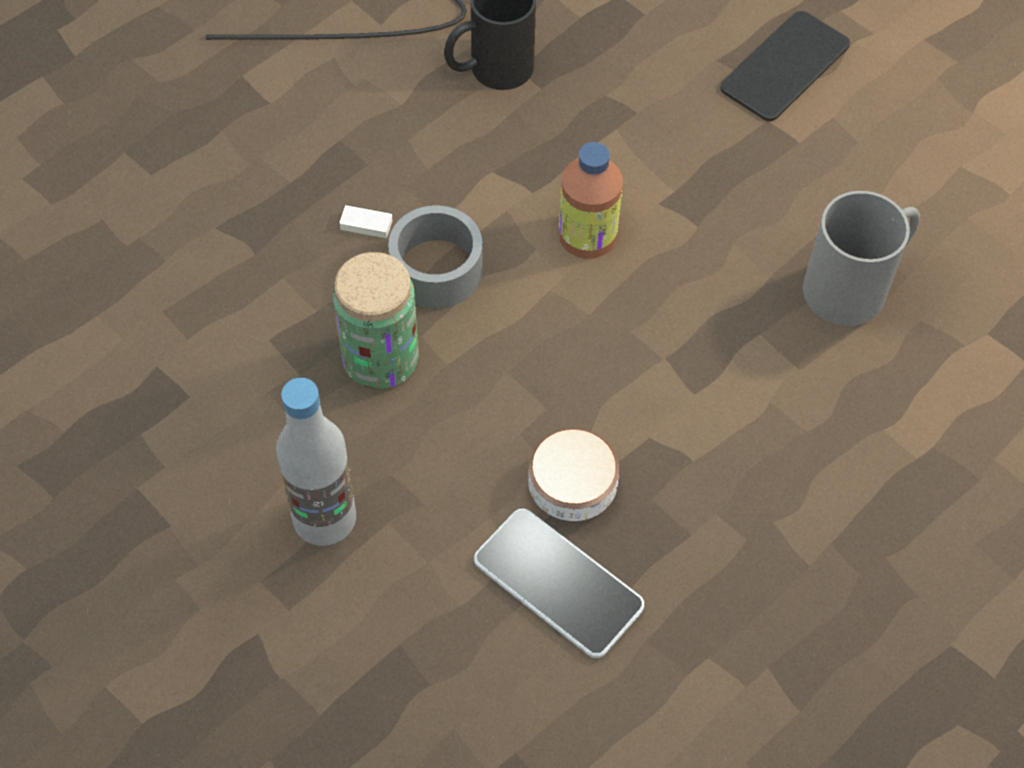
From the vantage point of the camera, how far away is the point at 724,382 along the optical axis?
1653 millimetres

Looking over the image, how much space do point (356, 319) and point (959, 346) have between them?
1.996 ft

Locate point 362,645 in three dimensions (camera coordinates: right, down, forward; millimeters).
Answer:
(-135, 236, 1509)

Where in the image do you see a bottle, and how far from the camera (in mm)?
(314, 468), 1434 mm

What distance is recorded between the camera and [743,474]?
5.254ft

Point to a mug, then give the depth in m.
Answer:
[863,236], 1.689 m

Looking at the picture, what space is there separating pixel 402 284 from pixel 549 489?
0.767 feet

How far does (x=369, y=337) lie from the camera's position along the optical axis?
155.8 cm

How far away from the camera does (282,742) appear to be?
1.46 m

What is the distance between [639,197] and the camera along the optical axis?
1768mm

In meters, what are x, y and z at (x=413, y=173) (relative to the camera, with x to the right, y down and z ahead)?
(-0.105, -0.224, 1.781)

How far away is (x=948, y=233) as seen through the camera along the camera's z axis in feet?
5.73

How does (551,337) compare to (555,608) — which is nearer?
(555,608)

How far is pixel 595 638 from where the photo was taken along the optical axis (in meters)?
1.51

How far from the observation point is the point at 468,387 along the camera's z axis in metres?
1.65

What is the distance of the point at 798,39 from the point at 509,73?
0.33 m

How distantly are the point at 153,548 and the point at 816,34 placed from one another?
92.5 cm

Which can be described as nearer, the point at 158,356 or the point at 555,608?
the point at 555,608

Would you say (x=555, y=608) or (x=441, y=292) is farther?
(x=441, y=292)
